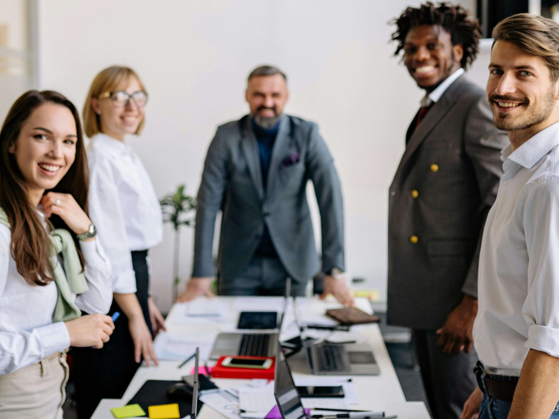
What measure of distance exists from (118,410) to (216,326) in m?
0.78

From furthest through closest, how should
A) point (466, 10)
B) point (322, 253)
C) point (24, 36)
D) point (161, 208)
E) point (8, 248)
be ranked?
point (24, 36) → point (161, 208) → point (322, 253) → point (466, 10) → point (8, 248)

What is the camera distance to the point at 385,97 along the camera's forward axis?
4.43 meters

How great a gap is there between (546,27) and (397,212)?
1036mm

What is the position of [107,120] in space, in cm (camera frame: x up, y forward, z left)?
(37, 240, 71)

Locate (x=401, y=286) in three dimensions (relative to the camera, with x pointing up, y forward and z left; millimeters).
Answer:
(-293, 2256, -462)

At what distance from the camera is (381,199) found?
4.55 m

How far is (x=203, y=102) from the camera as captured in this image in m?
4.54

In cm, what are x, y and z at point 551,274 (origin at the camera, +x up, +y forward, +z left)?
(-13, 118, -53)

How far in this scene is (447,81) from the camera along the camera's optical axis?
2.20 m

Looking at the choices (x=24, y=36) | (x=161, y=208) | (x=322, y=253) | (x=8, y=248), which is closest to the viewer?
(x=8, y=248)

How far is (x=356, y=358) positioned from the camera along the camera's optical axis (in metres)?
2.04

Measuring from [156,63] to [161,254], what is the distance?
150cm

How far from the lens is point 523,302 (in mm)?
1328

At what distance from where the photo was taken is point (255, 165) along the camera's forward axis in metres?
2.90

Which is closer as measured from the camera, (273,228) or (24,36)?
(273,228)

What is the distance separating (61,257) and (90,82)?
3200mm

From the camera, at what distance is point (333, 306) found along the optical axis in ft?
8.77

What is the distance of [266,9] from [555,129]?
345 centimetres

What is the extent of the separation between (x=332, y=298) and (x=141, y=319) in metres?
1.07

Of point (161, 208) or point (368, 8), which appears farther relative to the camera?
point (368, 8)

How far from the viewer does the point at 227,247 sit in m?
2.92
